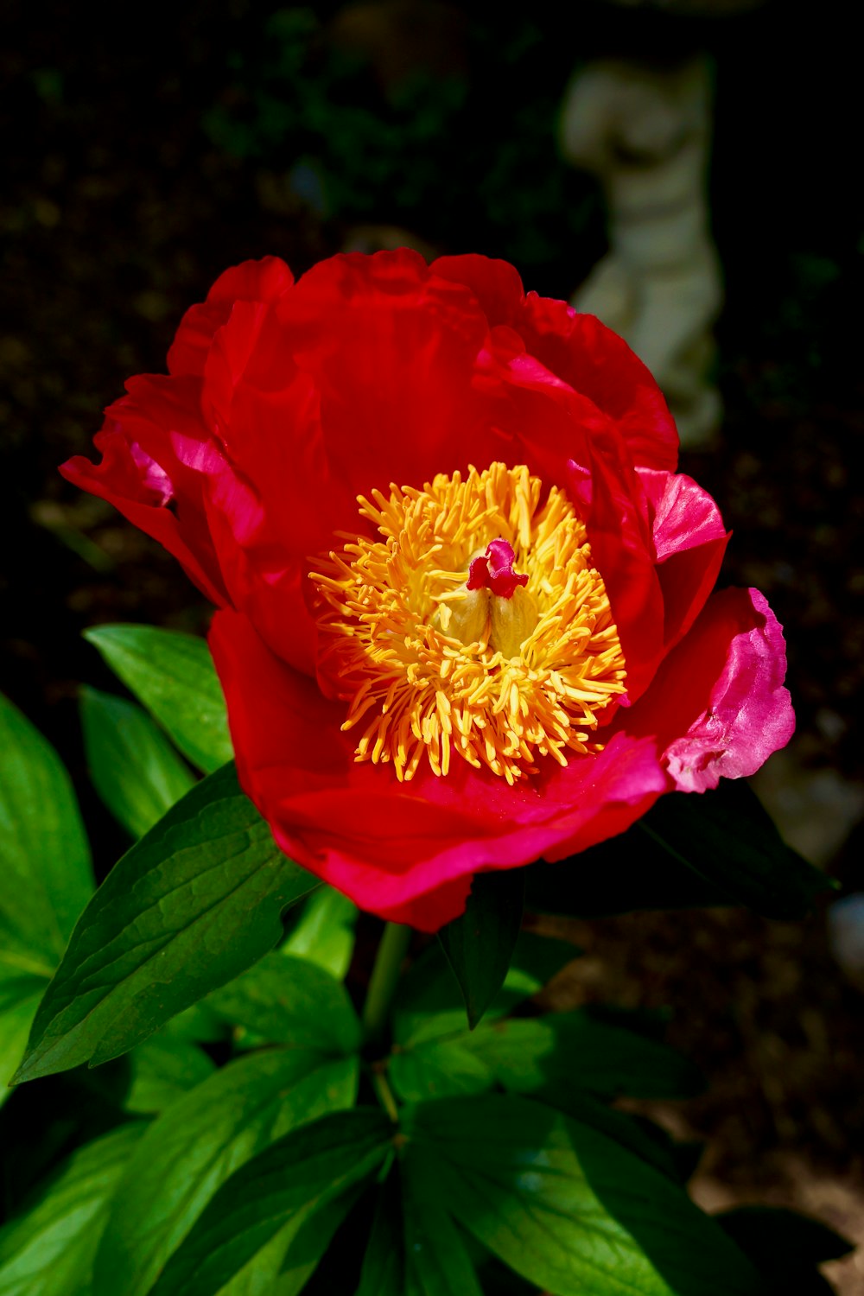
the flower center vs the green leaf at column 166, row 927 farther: the flower center
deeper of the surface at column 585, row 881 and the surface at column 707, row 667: the surface at column 585, row 881
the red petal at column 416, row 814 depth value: 27.8cm
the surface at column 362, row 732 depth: 31.6cm
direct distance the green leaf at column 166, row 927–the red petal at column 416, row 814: 4.9cm
